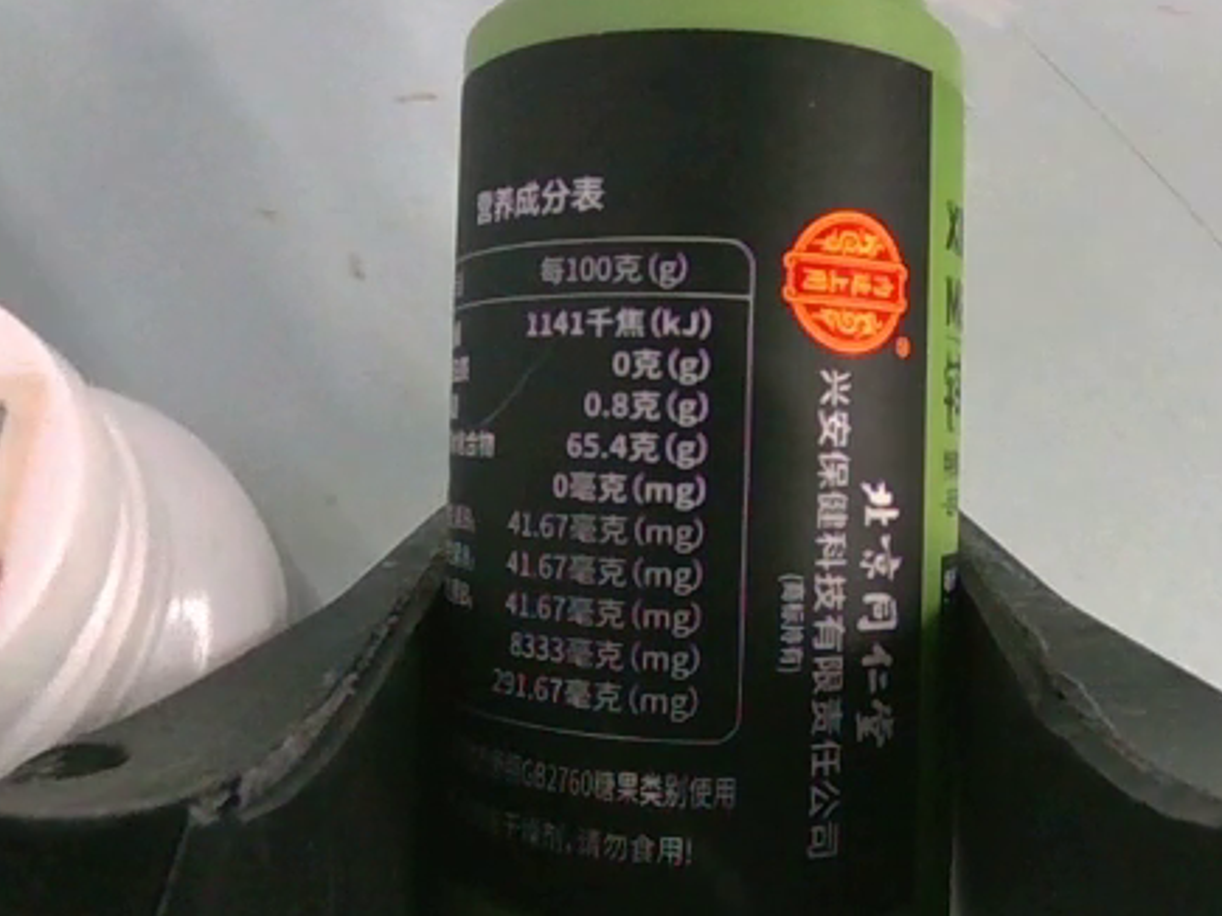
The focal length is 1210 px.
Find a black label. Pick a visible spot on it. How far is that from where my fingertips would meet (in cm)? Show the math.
Where the fingertips would meet: at (714, 544), depth ≈ 14.9 cm
Black label: at (689, 577), depth ≈ 9.6 cm
Ahead = object depth - fingertip depth = 9.6 - 14.9 = -5.3 cm
Right of the fingertips ≈ -0.1 cm
Down from the fingertips ≈ -0.4 cm
Total distance = √(ahead² + right² + down²) = √((-5.3)² + (-0.1)² + (-0.4)²) = 5.3 cm
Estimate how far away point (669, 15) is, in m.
0.099
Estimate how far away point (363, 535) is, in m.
0.191
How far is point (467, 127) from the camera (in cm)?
11.2
